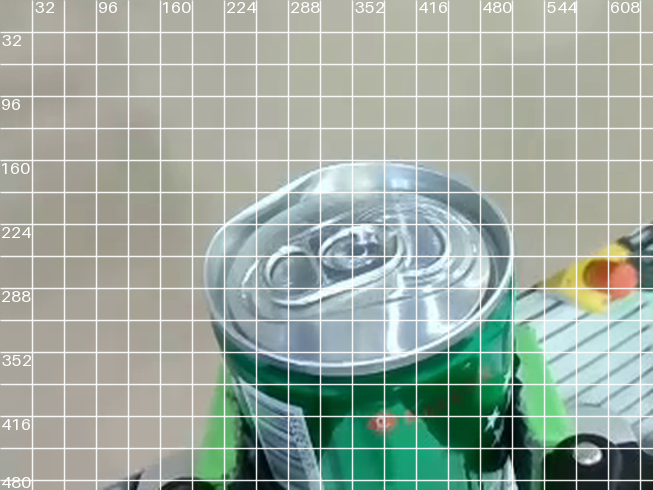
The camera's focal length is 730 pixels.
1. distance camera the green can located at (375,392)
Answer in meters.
Roughly 0.112 m.
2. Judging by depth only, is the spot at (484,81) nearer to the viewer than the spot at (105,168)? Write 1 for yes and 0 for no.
0
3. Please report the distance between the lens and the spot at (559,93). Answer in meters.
0.568 m, roughly.
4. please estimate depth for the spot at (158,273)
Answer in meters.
Roughly 0.470 m from the viewpoint.
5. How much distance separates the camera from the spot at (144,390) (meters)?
0.478 m from the camera.
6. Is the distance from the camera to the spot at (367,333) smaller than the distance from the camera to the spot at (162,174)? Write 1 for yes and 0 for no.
1
